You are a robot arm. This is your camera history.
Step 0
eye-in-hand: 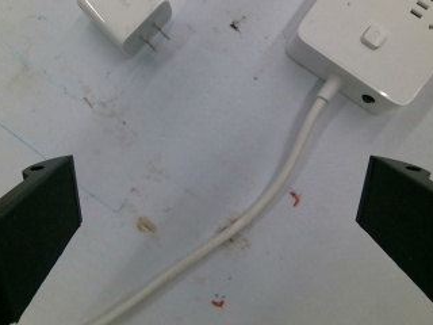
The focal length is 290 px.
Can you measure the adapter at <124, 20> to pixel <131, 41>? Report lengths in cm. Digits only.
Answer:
1.3
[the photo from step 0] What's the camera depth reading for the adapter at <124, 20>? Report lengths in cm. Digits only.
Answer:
19.5
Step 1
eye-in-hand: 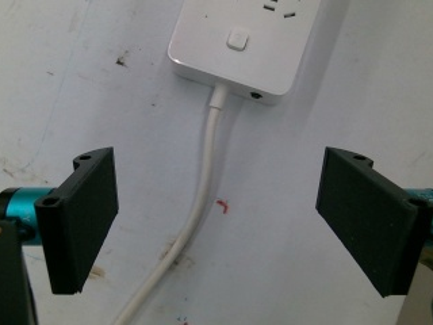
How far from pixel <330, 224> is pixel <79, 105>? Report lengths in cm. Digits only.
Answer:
19.9
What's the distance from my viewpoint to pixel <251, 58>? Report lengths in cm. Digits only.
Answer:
19.5
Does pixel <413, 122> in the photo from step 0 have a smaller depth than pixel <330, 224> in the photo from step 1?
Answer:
no
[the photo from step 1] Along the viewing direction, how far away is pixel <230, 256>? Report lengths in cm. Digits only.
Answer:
22.2
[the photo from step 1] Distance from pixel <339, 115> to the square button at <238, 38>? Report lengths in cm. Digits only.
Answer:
9.4
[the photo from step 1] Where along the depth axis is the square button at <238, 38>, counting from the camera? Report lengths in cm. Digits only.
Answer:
19.4
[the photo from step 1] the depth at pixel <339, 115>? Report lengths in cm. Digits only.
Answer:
22.5
